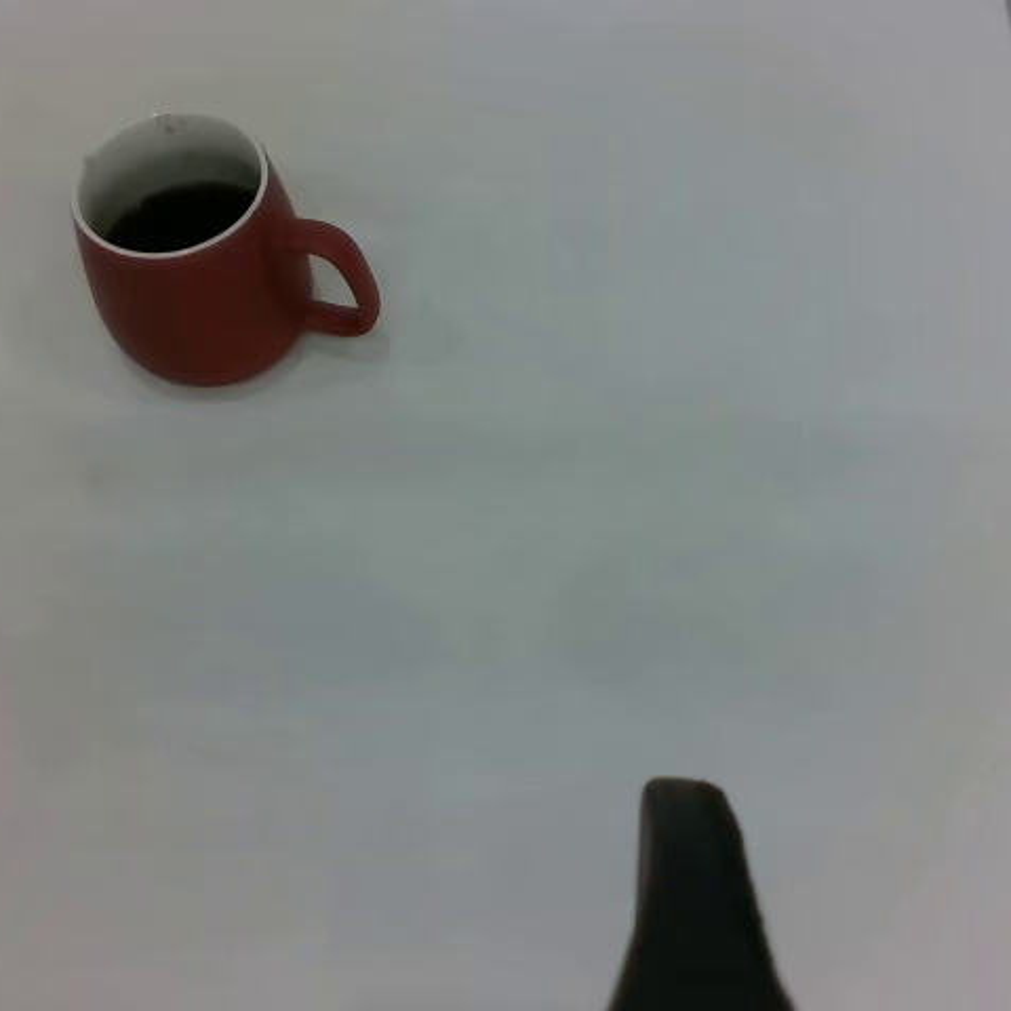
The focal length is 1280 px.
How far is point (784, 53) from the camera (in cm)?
66.9
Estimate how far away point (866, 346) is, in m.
0.580
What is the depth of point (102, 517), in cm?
54.3
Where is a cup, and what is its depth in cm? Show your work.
Position in the image: (203, 274)
Opposite edges: (164, 114), (265, 368)
Span in the image = sqrt((265 - 164)^2 + (368 - 114)^2) = 273 px
Actual span: about 11.5 cm
Distance = focal length * actual span / span in the image = 1280 * 11.5 / 273 = 53.9 cm
